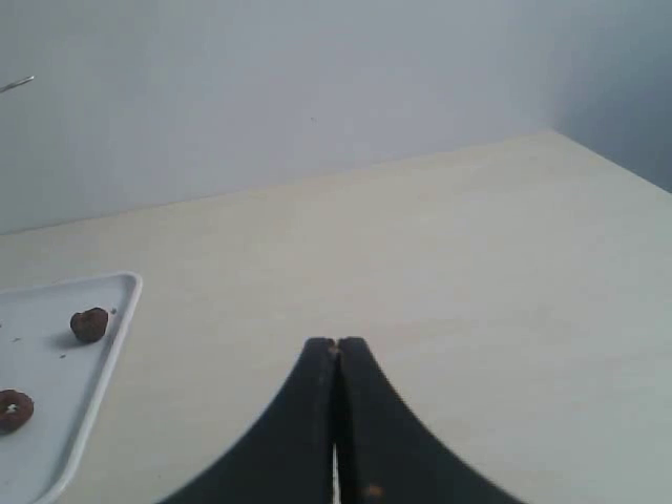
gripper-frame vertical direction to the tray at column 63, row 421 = Down.
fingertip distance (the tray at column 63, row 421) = 13.0 inches.
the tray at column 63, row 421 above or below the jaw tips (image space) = Below.
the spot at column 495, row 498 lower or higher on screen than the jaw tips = Lower.
